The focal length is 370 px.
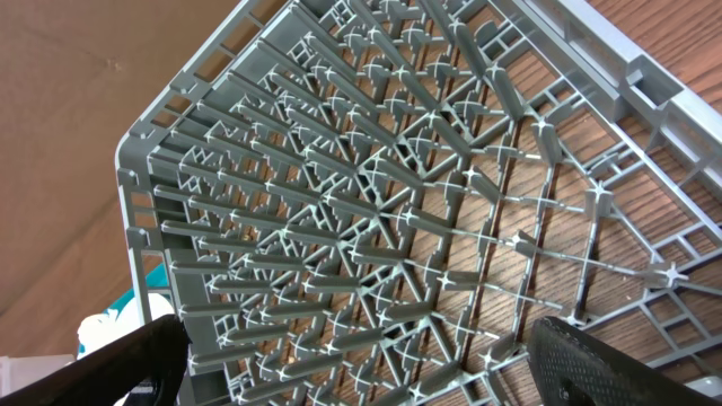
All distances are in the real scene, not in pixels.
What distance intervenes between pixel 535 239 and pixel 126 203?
463mm

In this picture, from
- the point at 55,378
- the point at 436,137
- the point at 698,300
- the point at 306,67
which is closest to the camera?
the point at 55,378

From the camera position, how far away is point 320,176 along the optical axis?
16.02 inches

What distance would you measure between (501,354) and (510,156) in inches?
6.26

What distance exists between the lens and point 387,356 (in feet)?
1.07

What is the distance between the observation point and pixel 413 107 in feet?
1.19

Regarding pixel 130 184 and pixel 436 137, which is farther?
pixel 130 184

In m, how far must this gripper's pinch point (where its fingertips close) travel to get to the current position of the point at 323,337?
0.30

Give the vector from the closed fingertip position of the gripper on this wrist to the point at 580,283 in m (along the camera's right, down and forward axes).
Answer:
(0.162, 0.025, 0.170)

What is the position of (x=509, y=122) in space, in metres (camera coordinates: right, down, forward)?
(0.129, -0.068, 0.312)

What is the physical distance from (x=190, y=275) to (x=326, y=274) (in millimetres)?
197

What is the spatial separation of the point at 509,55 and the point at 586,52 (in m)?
0.09

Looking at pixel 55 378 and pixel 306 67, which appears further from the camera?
pixel 306 67

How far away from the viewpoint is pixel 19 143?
51.0 centimetres

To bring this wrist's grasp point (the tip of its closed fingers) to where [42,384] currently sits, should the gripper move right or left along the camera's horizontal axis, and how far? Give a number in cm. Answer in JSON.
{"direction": "left", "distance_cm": 5.1}

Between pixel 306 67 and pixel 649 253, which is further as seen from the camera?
pixel 306 67

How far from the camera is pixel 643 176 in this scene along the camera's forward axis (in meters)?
0.26

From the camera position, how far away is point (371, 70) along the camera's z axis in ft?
1.29

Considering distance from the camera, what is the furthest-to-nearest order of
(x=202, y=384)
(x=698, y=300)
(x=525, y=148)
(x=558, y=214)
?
1. (x=202, y=384)
2. (x=525, y=148)
3. (x=558, y=214)
4. (x=698, y=300)

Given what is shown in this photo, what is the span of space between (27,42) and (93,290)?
42.9 cm

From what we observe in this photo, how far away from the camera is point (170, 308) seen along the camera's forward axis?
49.3 cm

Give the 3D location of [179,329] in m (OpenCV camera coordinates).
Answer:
(-0.045, 0.033, 0.093)

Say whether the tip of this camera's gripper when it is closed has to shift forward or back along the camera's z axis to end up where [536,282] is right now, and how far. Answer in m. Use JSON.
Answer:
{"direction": "forward", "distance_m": 0.190}

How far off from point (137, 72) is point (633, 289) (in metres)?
0.59

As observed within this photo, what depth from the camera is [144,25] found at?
44.4cm

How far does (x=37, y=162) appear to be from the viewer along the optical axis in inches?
21.57

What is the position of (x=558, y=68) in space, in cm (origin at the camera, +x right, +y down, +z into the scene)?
(16.0, -10.6, 28.9)
